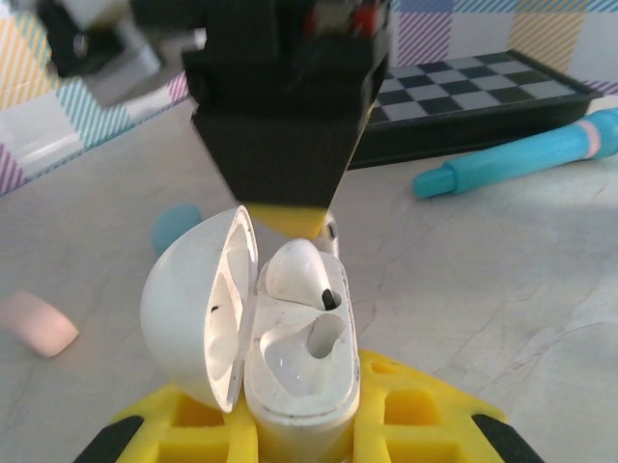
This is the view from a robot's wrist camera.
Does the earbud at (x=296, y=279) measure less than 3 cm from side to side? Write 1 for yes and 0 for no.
1
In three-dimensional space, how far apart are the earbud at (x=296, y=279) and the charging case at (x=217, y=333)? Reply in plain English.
Roughly 2.0 cm.
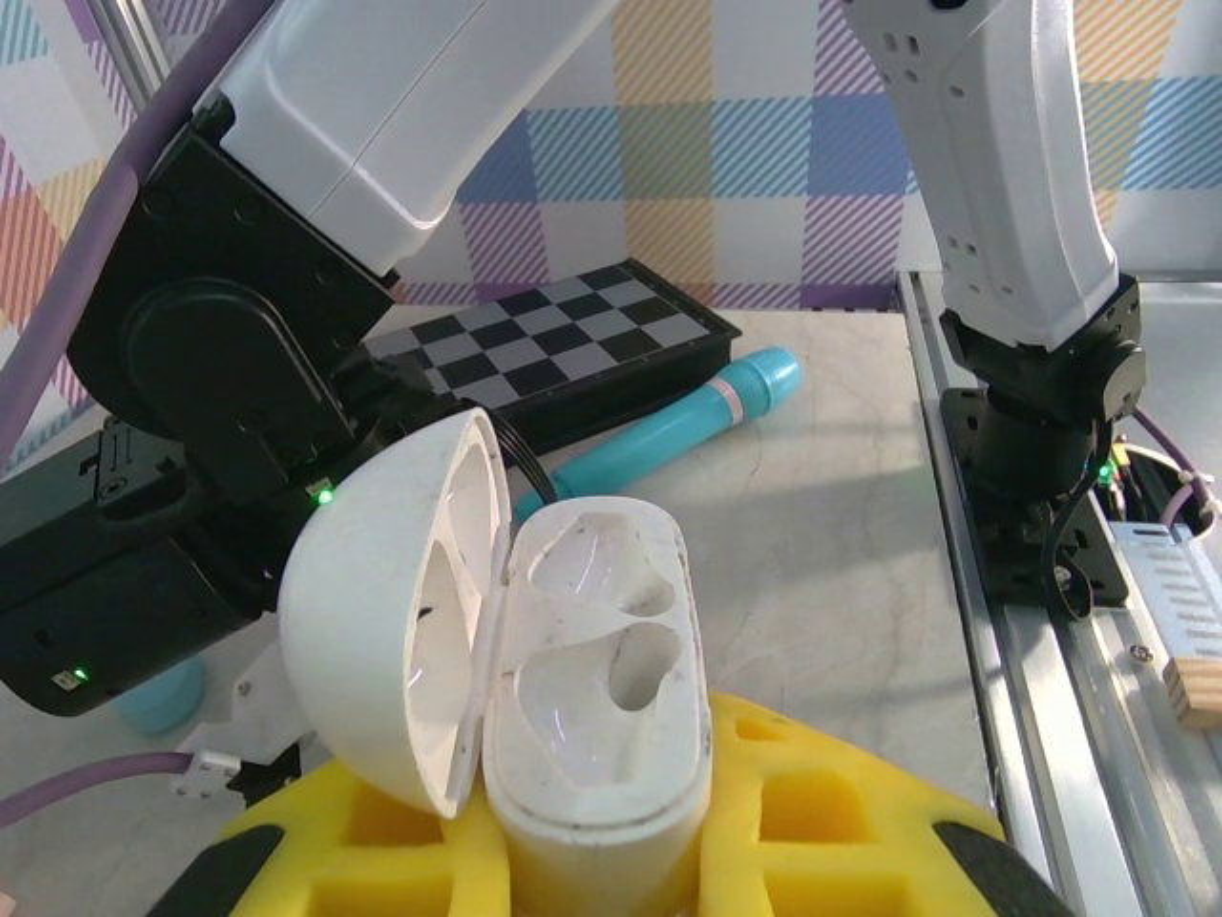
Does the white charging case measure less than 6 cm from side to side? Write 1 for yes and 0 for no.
1
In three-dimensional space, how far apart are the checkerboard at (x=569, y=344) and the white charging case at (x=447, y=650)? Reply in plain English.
Roughly 53.0 cm.
